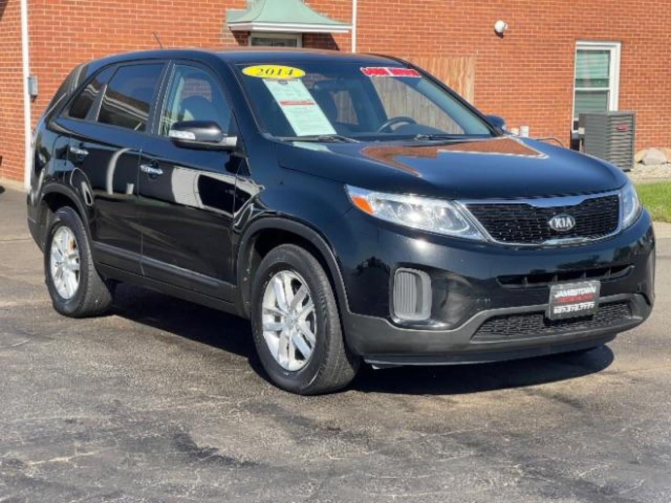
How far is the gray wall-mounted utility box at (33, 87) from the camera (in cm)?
1450.8
